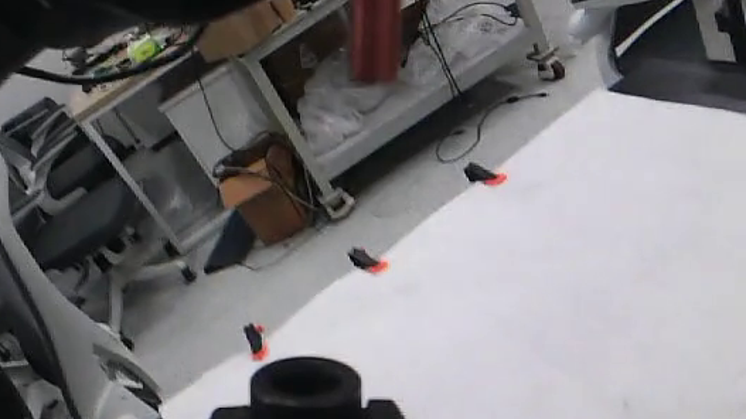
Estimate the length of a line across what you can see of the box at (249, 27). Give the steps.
Real size ≈ 36.2 cm
Opposite edges: (199, 50), (295, 8)
Size in the image = √((295 − 199)² + (50 − 8)²) = 105 px
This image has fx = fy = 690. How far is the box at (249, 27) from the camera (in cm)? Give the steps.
Distance = focal length × real size / size in the image = 690 × 36.2 / 105 = 237.9 cm
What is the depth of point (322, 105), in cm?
277.5
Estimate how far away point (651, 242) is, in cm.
56.6
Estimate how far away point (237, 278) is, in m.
2.783
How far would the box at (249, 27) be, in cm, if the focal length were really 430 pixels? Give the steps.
Distance = focal length × real size / size in the image = 430 × 36.2 / 105 = 148.2 cm
